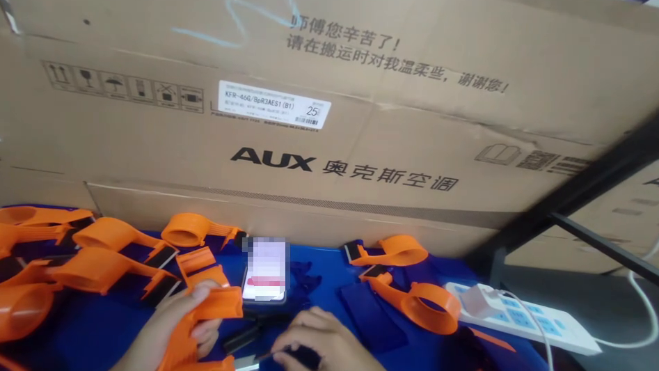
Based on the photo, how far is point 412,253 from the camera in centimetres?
51.7

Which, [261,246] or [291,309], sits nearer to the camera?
[291,309]

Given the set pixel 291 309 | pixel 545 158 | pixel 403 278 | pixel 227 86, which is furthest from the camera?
pixel 403 278

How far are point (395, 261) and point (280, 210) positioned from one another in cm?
28.4

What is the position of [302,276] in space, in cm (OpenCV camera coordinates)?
(-5.4, 22.8, 42.9)

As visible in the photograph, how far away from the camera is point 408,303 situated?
415mm

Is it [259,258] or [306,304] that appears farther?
[259,258]

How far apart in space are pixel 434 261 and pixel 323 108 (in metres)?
0.509

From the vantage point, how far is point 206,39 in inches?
8.78

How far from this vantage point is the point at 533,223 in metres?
0.501

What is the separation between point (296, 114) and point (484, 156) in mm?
308

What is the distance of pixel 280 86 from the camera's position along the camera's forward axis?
0.876 ft

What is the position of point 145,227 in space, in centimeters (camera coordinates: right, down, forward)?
(-45.3, 13.7, 49.3)

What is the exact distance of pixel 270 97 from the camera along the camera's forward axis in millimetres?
275

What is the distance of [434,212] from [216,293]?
0.422 m

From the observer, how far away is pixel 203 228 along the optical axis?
41.0 cm

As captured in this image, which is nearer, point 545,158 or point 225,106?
point 225,106

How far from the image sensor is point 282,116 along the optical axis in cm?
29.6

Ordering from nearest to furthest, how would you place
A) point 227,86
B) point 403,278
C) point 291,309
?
1. point 227,86
2. point 291,309
3. point 403,278

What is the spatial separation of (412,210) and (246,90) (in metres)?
0.407

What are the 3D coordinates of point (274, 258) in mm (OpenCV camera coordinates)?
(-119, 204, 464)

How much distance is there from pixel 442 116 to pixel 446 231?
1.103 feet

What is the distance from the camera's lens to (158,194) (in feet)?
1.176
